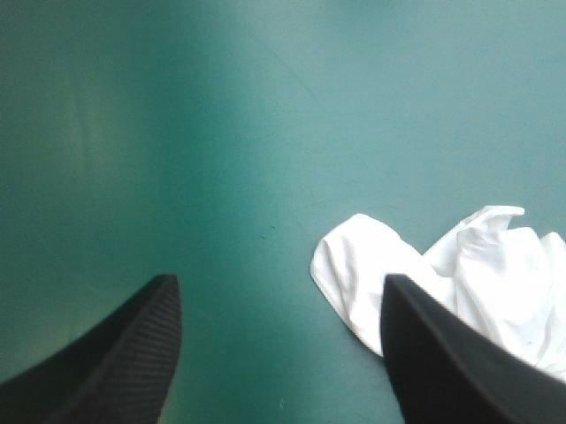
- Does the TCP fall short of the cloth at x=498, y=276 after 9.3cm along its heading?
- Yes
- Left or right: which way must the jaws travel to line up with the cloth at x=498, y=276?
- Right
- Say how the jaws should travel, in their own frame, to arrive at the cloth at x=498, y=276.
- Right by 18.5cm, then down by 12.8cm, then forward by 22.0cm
